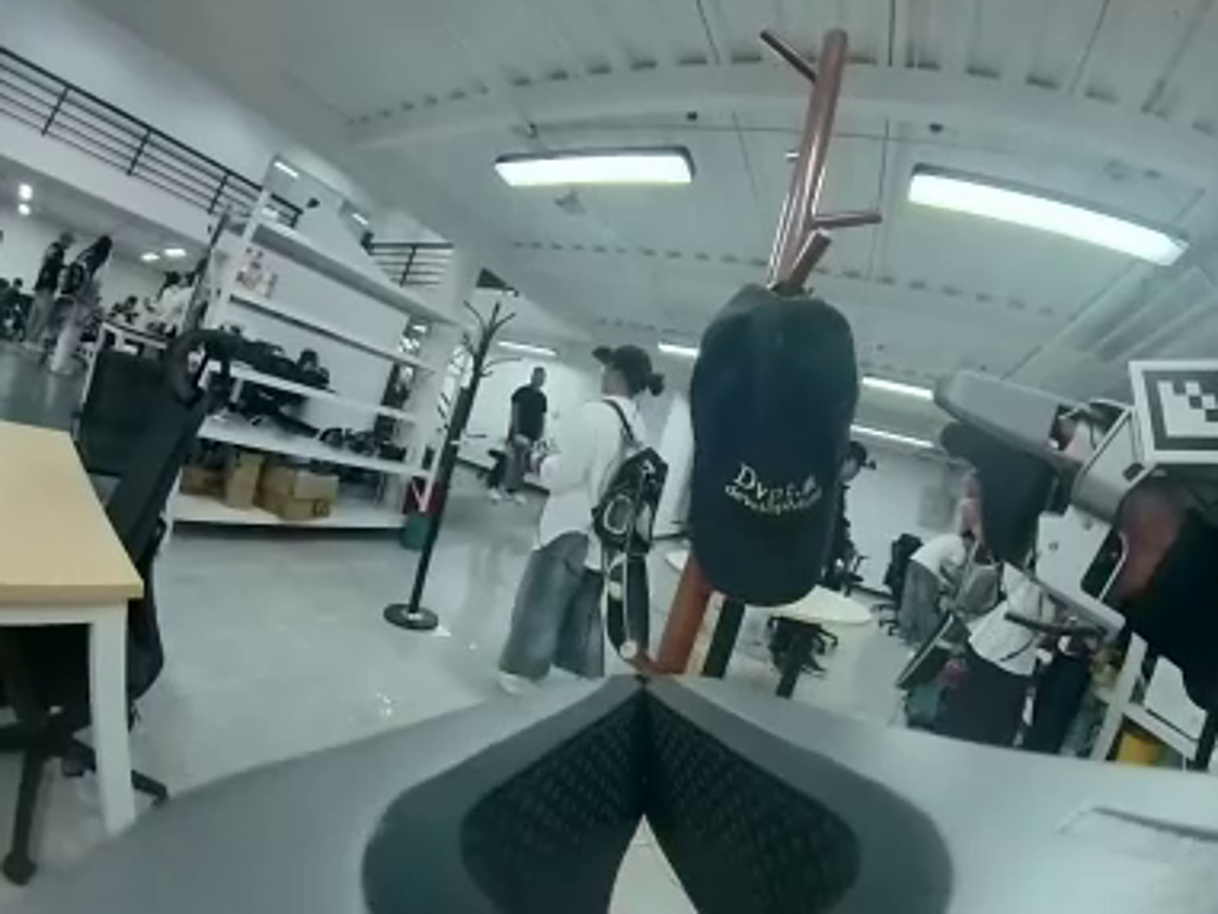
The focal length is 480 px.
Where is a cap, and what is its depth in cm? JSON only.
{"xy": [775, 378], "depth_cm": 34.1}
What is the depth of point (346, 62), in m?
2.117
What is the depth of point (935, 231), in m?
2.468
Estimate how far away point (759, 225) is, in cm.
306.0
